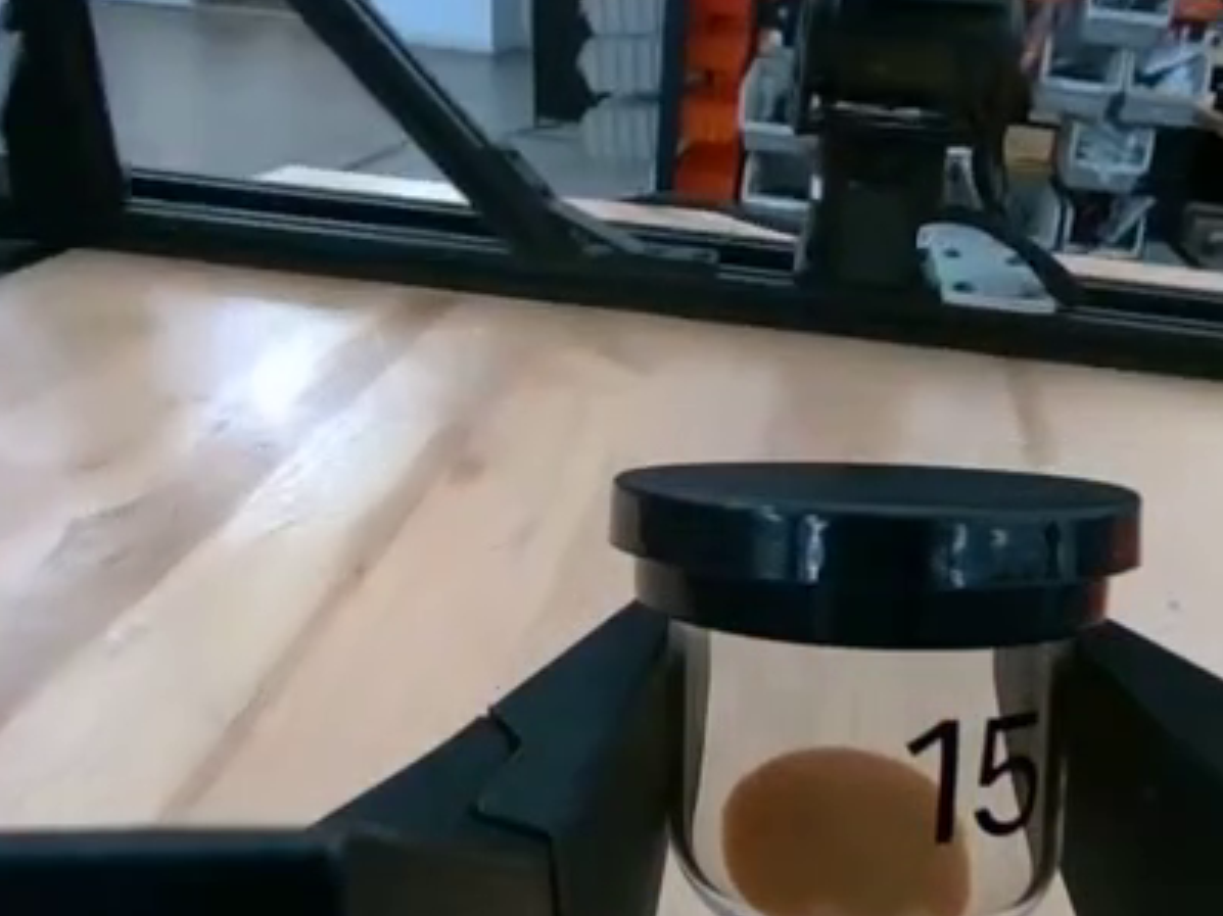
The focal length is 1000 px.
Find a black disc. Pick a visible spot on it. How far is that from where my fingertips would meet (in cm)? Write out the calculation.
Where the fingertips would meet: pixel (847, 630), depth ≈ 10.9 cm
Black disc: pixel (822, 552), depth ≈ 7.7 cm
Ahead = object depth - fingertip depth = 7.7 - 10.9 = -3.2 cm
Right of the fingertips ≈ -0.5 cm
Down from the fingertips ≈ -1.1 cm
Total distance = √(ahead² + right² + down²) = √((-3.2)² + (-0.5)² + (-1.1)²) = 3.4 cm
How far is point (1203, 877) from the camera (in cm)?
6.8
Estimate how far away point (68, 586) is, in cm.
23.5
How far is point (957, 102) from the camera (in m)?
0.388
